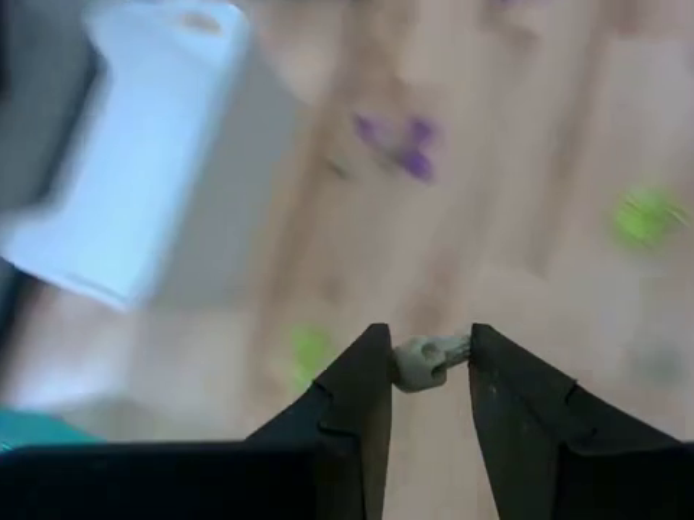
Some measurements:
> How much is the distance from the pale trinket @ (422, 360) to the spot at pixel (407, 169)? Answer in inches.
Around 8.5 in
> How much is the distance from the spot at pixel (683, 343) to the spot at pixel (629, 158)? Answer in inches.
Around 4.1 in
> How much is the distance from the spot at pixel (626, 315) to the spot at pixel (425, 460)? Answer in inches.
Around 5.4 in
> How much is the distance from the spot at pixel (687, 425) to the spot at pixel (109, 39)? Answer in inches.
Around 17.0 in
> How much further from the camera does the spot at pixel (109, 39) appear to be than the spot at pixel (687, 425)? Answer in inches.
Around 5.2 in
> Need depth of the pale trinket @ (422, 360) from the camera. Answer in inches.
Around 4.3 in
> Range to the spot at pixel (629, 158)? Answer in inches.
Around 9.9 in
